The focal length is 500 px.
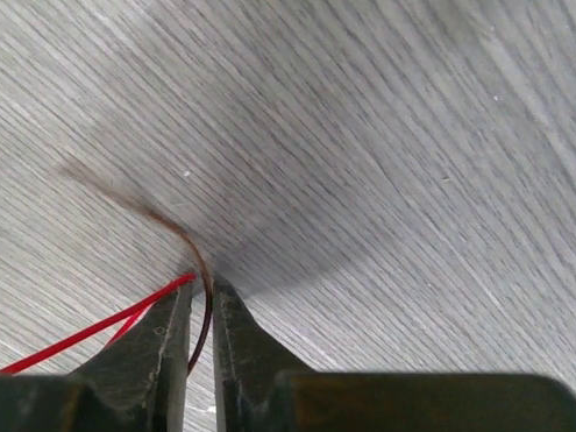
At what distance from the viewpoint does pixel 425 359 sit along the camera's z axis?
0.17m

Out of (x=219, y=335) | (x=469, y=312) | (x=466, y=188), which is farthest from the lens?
(x=469, y=312)

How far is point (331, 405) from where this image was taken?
34 millimetres

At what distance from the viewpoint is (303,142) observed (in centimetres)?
11.9

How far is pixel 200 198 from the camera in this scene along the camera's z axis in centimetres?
12.8

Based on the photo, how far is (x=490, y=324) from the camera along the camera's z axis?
6.30 inches

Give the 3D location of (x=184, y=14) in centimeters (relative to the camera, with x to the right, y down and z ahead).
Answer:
(-2.1, -4.0, 10.0)

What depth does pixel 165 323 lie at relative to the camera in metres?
0.10

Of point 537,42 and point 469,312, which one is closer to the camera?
point 537,42

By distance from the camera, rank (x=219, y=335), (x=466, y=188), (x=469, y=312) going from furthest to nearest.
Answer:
(x=469, y=312), (x=466, y=188), (x=219, y=335)

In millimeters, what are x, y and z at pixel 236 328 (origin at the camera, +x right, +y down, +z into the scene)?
(-11, 23, 101)

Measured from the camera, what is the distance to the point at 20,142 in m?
0.12

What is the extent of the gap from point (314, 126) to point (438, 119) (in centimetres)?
2.7

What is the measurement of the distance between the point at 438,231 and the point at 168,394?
0.305 feet

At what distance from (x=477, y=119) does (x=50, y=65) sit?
0.09m

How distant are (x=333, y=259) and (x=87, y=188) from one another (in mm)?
69

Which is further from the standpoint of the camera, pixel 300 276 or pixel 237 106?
pixel 300 276

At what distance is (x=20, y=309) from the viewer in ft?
0.51

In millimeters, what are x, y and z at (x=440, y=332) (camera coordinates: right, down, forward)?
(46, 36, 162)

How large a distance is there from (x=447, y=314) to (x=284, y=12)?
0.10 m

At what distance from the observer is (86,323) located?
159mm
